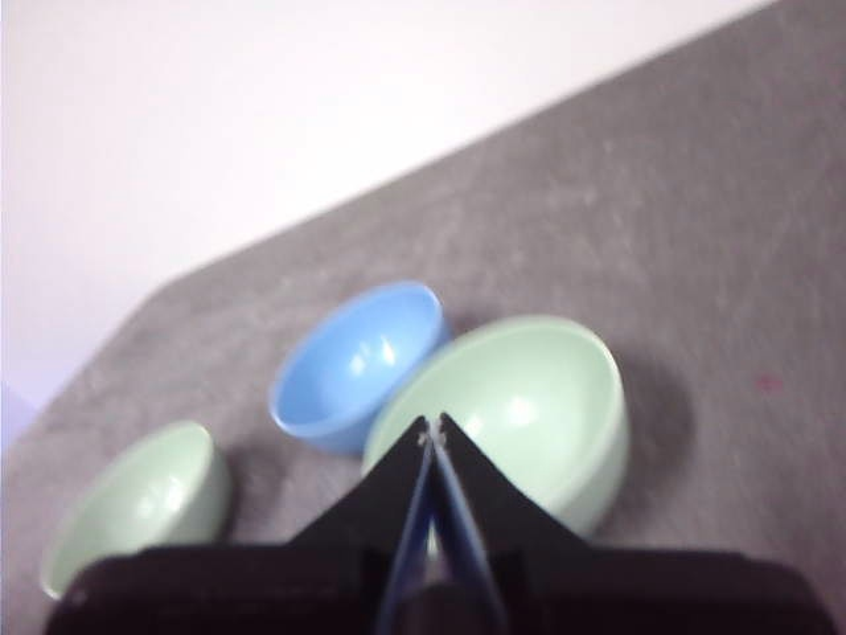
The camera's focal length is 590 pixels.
1. Hey, the gripper's getting a bit close to the pale green top bowl located at (530, 384) — which way should it scoot sideways to back off?
Options: right | left
left
2. Measured directly from the gripper's fingertips, is the blue bowl located at (341, 373) at most 18 in away?
Options: Yes | No
Yes
3. Moving 18 in along the pointing direction, do the gripper's fingertips overshoot the pale green top bowl located at (530, 384)?
Options: No | Yes
Yes
